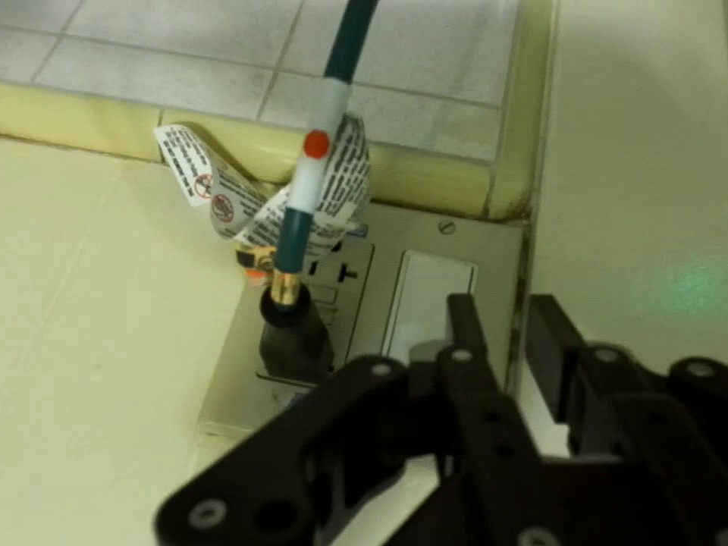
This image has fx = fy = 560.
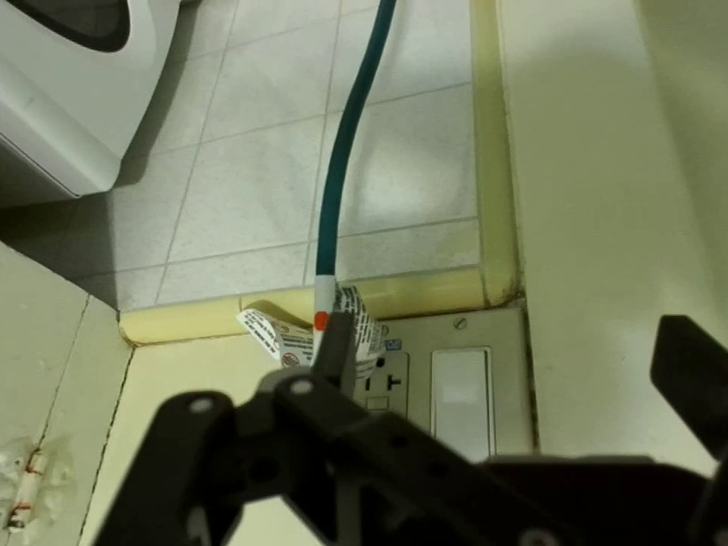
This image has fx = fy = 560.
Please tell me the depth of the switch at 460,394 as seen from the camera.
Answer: 28.7 centimetres
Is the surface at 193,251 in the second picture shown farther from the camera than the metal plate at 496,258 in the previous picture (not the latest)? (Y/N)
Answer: Y
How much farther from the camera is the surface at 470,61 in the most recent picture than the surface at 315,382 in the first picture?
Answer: 16.6 centimetres
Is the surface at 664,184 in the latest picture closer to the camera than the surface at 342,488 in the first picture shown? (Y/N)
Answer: N
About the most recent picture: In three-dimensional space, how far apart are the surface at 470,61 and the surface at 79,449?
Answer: 35.6 centimetres
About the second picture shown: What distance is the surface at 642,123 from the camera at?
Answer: 31.4 centimetres
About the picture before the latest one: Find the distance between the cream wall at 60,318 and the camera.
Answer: 24.4 centimetres
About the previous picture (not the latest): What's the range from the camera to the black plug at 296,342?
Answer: 19.6 centimetres
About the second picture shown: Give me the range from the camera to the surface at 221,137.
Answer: 44.0 centimetres
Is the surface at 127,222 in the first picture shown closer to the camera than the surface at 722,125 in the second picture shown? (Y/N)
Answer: Y
